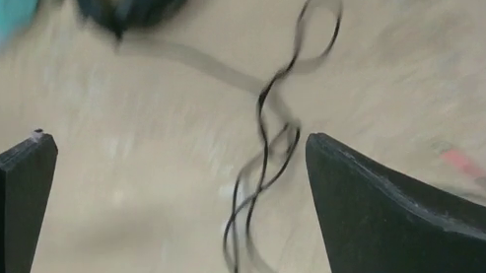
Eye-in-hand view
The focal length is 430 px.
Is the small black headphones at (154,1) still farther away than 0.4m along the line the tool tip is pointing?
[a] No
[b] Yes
[a]

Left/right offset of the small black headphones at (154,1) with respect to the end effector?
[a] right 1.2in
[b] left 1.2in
[b]

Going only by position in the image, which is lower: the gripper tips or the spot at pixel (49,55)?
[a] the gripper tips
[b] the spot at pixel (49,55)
[a]

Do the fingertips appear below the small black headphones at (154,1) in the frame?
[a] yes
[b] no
[a]

